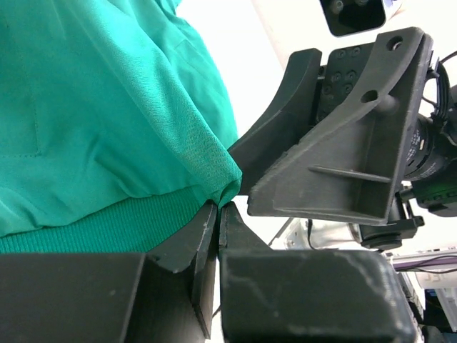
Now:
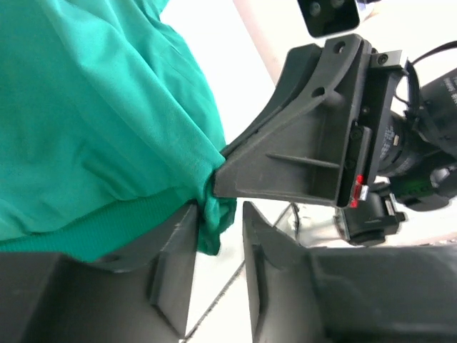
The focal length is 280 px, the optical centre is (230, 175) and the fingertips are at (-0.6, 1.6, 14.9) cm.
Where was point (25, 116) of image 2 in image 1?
[39, 107]
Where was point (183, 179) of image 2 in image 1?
[198, 178]
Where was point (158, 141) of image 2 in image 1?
[176, 141]
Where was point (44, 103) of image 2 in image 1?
[59, 95]
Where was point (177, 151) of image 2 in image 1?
[193, 152]
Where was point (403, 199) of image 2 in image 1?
[426, 204]
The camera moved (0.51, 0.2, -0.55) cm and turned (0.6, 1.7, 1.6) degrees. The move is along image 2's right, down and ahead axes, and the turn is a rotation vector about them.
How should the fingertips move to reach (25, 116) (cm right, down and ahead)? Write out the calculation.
Same point in image 1: (39, 107)
Lens distortion: small
Corrected for the turn = (39, 107) rotated by (-0.6, -1.7, -1.6) degrees = (25, 114)
Disparity in y = 114 - 116 = -2 px, too small to triangulate
Depth: about 16.7 cm
Right of the camera: about -12.4 cm
Down from the camera: about -3.6 cm
From the fingertips = (right, down, depth) - fingertips = (-12.4, -3.6, 16.7) - (-0.6, 1.6, 14.9) = (-11.8, -5.2, 1.8) cm
Is that point where the fingertips would close? no
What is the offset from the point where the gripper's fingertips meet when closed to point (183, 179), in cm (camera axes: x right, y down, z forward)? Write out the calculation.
Same point in image 1: (198, 178)
Lens distortion: small
Corrected for the turn = (198, 178) rotated by (-0.6, -1.7, -1.6) degrees = (190, 182)
Disparity in x = 190 - 183 = 7 px, too small to triangulate
Depth: about 14.1 cm
Right of the camera = (x - centre x) * depth / focal length = (183 - 230) * 14.1 / 280 = -2.4 cm
Down from the camera = (y - centre y) * depth / focal length = (179 - 175) * 14.1 / 280 = 0.2 cm
From the fingertips = (right, down, depth) - fingertips = (-2.4, 0.2, 14.1) - (-0.6, 1.6, 14.9) = (-1.8, -1.4, -0.8) cm
Is that point where the fingertips would close? maybe
